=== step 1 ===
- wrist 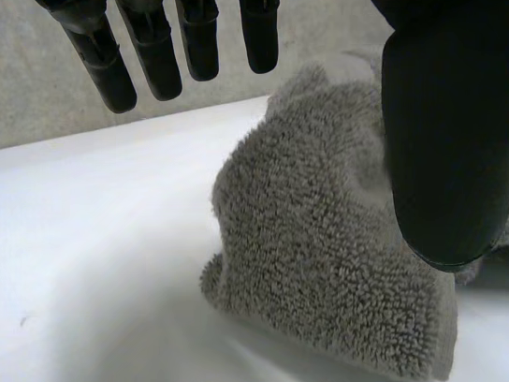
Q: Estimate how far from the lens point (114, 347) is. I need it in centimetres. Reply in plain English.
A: Looks like 19.8 centimeters.
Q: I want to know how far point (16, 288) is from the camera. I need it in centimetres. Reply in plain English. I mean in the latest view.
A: 25.6 centimeters, roughly.
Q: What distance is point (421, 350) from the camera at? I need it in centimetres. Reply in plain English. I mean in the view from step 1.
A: Looks like 15.2 centimeters.
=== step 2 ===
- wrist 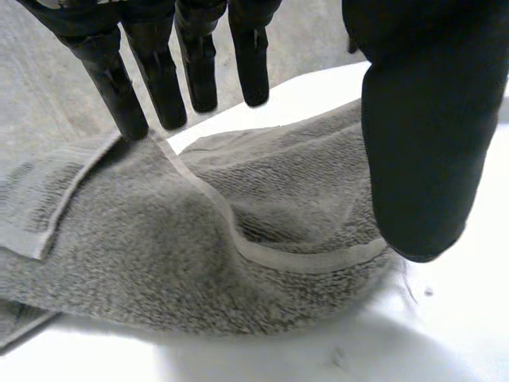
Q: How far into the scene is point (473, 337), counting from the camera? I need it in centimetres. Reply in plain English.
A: Maybe 12.0 centimeters.
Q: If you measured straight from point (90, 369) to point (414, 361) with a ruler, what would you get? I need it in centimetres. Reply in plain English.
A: 15.9 centimeters or so.
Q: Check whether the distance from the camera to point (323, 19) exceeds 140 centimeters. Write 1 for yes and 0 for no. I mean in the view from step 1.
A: 0
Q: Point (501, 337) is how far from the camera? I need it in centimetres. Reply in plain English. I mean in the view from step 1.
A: Around 18.3 centimeters.
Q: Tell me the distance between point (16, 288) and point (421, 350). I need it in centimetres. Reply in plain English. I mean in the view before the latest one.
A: They're about 25.5 centimeters apart.
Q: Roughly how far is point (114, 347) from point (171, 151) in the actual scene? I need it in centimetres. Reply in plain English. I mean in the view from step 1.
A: They're about 34.1 centimeters apart.
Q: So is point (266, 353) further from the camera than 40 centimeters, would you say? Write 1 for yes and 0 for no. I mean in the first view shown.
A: 0
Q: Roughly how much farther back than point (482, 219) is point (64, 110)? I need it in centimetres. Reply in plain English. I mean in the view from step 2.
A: Looks like 44.5 centimeters.
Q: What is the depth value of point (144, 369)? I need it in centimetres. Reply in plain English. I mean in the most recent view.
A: Its depth is about 15.4 centimeters.
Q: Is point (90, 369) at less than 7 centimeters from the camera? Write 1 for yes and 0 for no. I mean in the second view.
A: 0
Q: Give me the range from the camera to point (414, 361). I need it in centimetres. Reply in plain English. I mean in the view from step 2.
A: Roughly 11.9 centimeters.
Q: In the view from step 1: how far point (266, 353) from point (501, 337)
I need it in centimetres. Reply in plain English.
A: The distance is about 12.0 centimeters.
